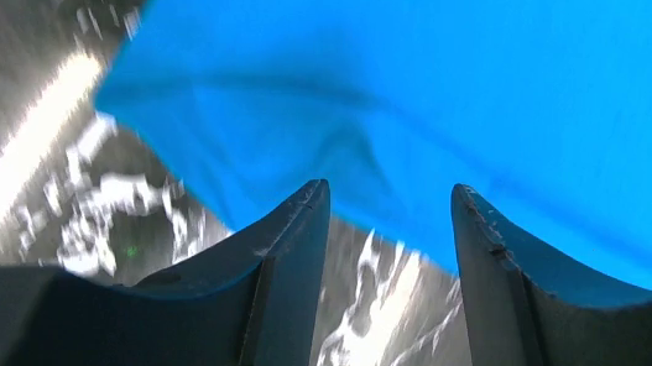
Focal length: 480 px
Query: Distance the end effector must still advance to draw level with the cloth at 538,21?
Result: 165 mm.
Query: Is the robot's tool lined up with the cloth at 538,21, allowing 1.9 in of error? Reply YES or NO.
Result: NO.
